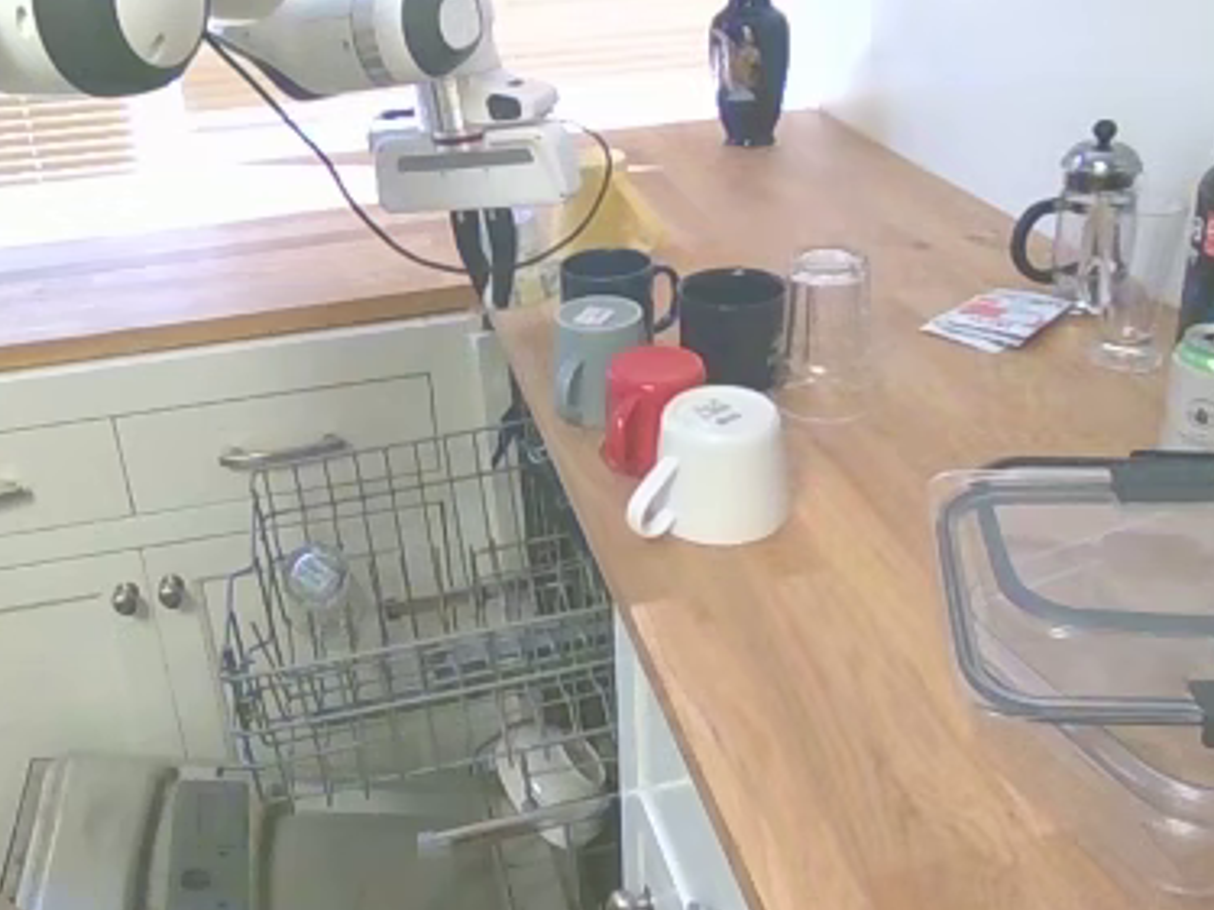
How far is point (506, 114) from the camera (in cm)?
110.3
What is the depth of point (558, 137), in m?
1.119
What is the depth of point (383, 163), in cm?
119.0
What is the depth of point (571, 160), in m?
1.133
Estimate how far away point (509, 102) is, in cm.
109.8
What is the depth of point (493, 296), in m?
1.214
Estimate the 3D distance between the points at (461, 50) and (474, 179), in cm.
14.9
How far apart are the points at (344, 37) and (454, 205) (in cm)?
21.0
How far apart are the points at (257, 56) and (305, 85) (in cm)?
5.5
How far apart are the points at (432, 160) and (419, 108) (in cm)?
5.9
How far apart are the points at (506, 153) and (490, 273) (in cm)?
12.8
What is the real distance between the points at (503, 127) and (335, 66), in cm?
15.9
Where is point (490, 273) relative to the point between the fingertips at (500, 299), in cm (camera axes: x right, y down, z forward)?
-0.9, -2.5, -0.6
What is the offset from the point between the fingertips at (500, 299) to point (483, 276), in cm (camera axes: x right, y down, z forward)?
-1.5, -2.1, -1.6
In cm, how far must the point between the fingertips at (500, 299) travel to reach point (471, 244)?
6.2
